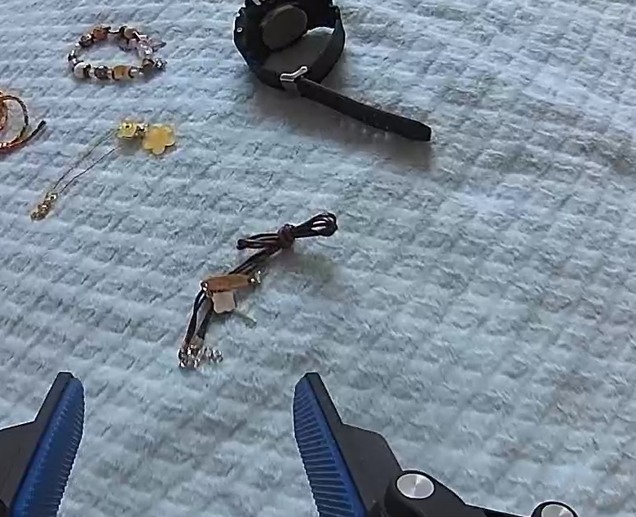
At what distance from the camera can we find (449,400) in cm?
22.9

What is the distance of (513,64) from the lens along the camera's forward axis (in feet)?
0.970

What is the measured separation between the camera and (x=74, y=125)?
0.973ft

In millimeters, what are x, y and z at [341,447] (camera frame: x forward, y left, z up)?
(95, -6, -37)

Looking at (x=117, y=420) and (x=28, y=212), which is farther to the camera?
(x=28, y=212)

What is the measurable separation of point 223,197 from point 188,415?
0.117 metres

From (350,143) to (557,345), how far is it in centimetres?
15.6

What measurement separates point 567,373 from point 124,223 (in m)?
0.255

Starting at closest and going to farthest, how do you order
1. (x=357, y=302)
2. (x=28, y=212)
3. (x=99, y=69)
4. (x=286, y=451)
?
1. (x=286, y=451)
2. (x=357, y=302)
3. (x=28, y=212)
4. (x=99, y=69)

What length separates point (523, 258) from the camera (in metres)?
0.252

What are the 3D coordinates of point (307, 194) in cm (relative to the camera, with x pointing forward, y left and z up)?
(26.9, 0.5, 3.4)

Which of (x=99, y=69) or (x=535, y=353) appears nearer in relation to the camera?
(x=535, y=353)

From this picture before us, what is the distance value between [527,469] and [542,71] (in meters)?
0.237

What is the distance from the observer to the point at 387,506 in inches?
3.16

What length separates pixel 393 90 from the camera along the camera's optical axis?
29.0cm

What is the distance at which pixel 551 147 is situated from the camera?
274mm

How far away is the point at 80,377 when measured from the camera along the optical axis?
0.782 feet

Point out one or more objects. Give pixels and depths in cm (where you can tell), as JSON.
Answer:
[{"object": "black watch", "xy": [297, 41], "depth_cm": 31.0}, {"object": "dark cord bracelet", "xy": [245, 271]}, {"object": "beaded bracelet", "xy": [115, 53]}]
